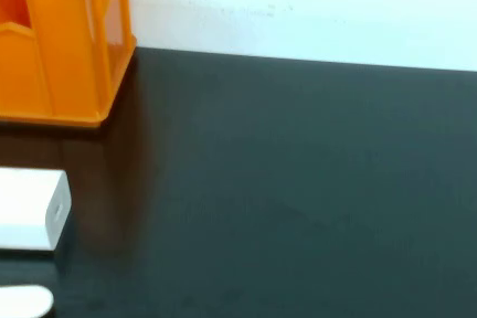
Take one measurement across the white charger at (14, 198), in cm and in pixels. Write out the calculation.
Real size: about 4.8 cm
Endpoints: (13, 248), (16, 168)
Apparent size = sqrt((16 - 13)^2 + (248 - 168)^2) = 80 px
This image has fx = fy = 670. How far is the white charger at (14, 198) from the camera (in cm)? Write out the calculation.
Depth = focal length * real size / apparent size = 670 * 4.8 / 80 = 40.2 cm
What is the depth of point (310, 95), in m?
0.555
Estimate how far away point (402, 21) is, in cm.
58.9
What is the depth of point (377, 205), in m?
0.453
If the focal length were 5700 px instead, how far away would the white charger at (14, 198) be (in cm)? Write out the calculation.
Depth = focal length * real size / apparent size = 5700 * 4.8 / 80 = 342.0 cm
